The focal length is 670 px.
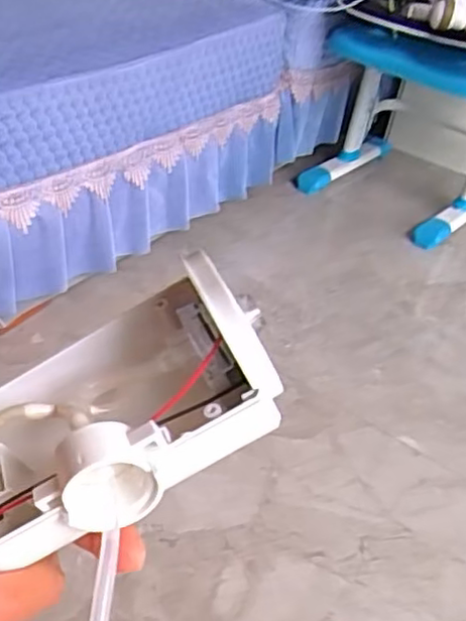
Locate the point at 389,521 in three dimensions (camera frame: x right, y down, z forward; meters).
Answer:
(0.216, 0.294, 0.933)

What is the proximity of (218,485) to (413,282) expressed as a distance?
2.340 feet

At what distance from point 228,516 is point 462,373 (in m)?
0.552

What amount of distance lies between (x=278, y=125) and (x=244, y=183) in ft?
0.459

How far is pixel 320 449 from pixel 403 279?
550mm

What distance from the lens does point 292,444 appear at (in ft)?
3.361

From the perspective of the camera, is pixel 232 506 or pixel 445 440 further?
pixel 445 440

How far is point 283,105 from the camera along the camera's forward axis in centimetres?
148.8

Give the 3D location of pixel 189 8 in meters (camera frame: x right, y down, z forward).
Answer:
(-0.087, -0.542, 1.313)

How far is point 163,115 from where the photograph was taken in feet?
3.933

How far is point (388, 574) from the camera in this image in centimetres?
86.3

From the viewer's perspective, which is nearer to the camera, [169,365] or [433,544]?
[169,365]

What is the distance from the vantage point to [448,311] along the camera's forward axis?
1394mm

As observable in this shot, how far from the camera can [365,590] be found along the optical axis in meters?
0.836

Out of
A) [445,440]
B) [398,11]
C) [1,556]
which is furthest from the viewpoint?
[398,11]

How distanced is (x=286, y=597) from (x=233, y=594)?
6.7 centimetres

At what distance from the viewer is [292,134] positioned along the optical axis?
1.559 meters

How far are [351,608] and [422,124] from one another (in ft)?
4.366

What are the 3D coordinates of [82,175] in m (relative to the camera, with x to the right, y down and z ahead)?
(-0.240, -0.209, 1.078)

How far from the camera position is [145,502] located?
0.641ft

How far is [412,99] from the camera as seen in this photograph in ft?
5.932

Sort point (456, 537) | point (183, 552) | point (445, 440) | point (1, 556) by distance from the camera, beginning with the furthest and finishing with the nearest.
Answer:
point (445, 440), point (456, 537), point (183, 552), point (1, 556)

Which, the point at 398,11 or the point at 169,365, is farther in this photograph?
the point at 398,11
